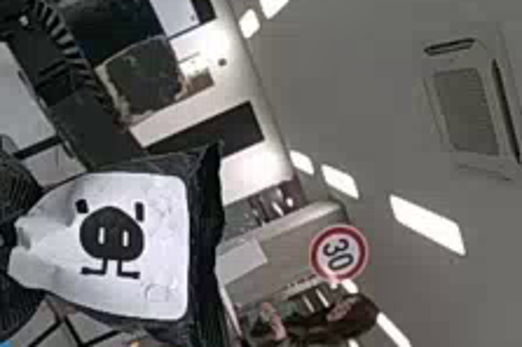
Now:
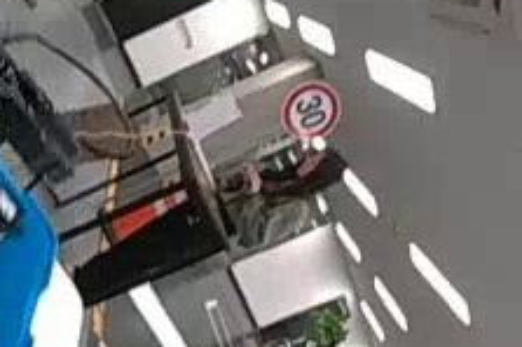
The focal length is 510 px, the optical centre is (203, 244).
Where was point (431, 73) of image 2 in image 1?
[457, 219]
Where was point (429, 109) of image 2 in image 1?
[459, 251]
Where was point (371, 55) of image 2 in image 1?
[394, 200]
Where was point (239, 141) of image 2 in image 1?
[266, 284]
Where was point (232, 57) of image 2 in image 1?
[259, 200]
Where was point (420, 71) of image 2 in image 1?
[445, 216]
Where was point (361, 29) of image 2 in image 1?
[383, 176]
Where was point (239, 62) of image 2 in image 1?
[266, 205]
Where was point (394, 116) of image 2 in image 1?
[423, 257]
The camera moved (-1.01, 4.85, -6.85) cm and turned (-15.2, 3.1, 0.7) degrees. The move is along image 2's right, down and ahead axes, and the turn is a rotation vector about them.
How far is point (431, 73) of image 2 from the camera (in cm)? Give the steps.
Same point in image 1: (457, 219)
Lens distortion: small
With the camera's turn undone = (457, 219) rotated by (15.2, -3.1, -0.7) degrees = (434, 78)
Parallax in y = 78 − 73 = 5 px, too small to triangulate
Depth by eye ≈ 362.1 cm
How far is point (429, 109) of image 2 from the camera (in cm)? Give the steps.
Same point in image 1: (459, 251)
Lens distortion: small
With the camera's turn undone = (459, 251) rotated by (15.2, -3.1, -0.7) degrees = (432, 111)
Parallax in x = 432 − 429 = 3 px, too small to triangulate
Depth by eye ≈ 384.3 cm
